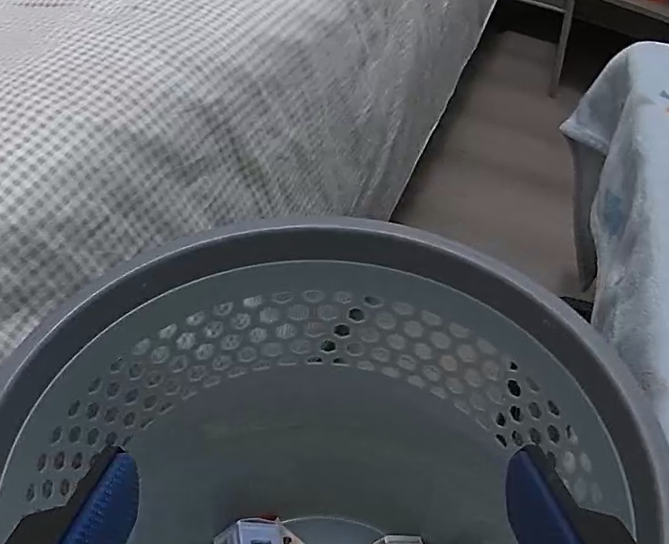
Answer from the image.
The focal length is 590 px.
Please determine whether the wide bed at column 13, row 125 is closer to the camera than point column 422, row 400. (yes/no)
Yes.
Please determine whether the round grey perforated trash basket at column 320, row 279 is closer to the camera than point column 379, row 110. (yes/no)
Yes.
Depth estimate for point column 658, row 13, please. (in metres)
The camera is 1.072 metres from point column 658, row 13.
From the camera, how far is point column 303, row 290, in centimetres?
The depth is 28.0 centimetres.
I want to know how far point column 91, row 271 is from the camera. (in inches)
It's 10.2 inches away.
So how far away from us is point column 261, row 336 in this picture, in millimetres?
About 296 millimetres.
